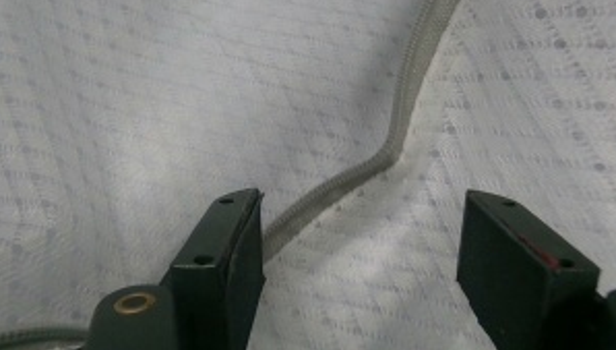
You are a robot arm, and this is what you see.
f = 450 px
The camera is separated from the point at x=213, y=206 by 8.6cm.
The camera is separated from the point at x=108, y=348 by 5.2cm.
The camera is separated from the point at x=586, y=156 by 12.7cm.
The camera is separated from the point at x=247, y=268 by 8.0cm.
The camera is separated from the point at x=106, y=83 by 13.5cm.
The camera is separated from the point at x=257, y=251 by 9.0cm.
Relative to the camera, the point at x=29, y=218 sits at a depth of 11.9cm.
